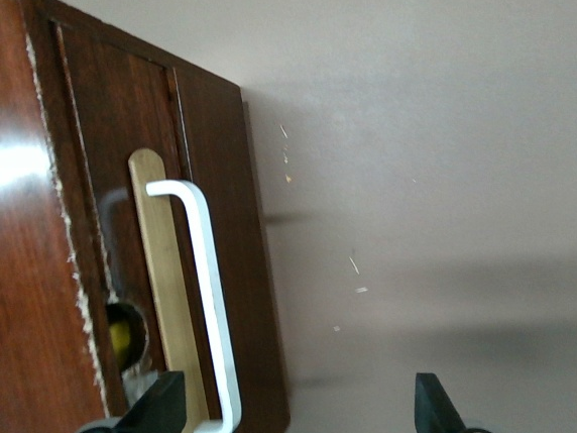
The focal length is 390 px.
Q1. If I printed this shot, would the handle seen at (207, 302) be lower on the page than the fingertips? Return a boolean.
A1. false

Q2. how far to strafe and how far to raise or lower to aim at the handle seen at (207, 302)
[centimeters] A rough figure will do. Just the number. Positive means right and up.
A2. [-6, 2]

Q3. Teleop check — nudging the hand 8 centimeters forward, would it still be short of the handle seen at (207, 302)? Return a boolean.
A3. false

